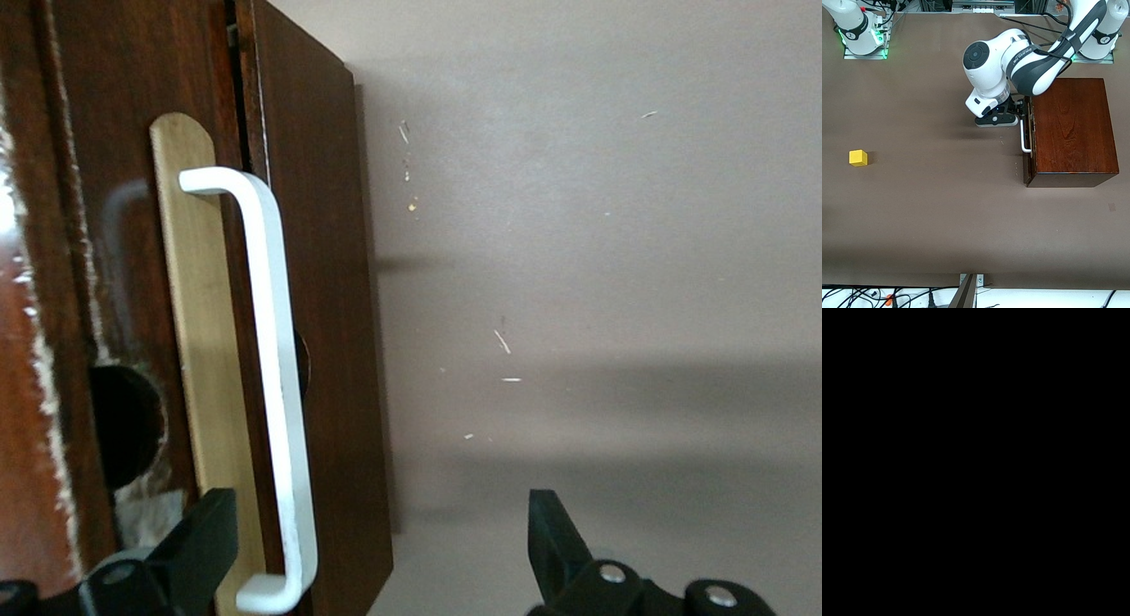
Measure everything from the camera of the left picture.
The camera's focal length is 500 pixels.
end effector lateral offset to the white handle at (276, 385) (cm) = left by 4
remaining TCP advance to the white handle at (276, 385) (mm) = 9
